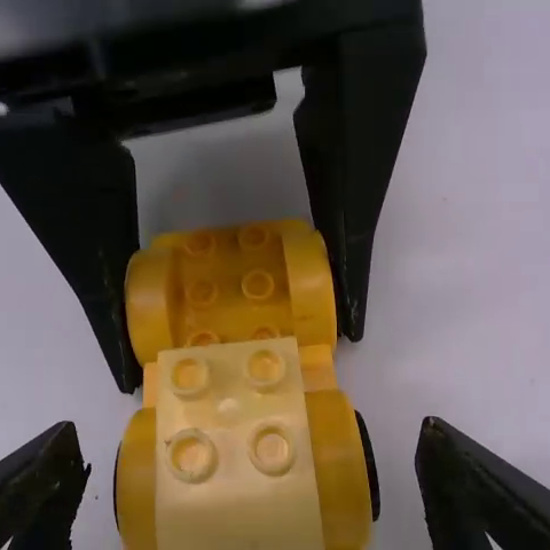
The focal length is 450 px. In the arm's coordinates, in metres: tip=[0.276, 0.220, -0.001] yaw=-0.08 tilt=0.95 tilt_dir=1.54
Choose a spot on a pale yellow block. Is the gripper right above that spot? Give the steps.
Pale yellow block: at (241, 493)
Where the gripper would land: (249, 444)
Gap right in the image ≈ -0.002 m
Gap up in the image ≈ -0.009 m
Image right, in the arm's axes = (cos(yaw), sin(yaw)) = (cos(-0.08), sin(-0.08)) = (0.997, -0.080)
Image up, in the arm's axes = (-sin(yaw), cos(yaw)) = (0.080, 0.997)
Move = gap right × image right + gap up × image up = -0.002 × (0.997, -0.080) + (-0.009) × (0.080, 0.997) = (-0.003, -0.009) m
New position = tip + move = (0.276, 0.220) + (-0.003, -0.009) = (0.273, 0.211) m
Distance to move = √((-0.003)² + (-0.009)²) = 0.009 m
Lined up (within 0.02 m)? 0.009 < 0.02, so yes
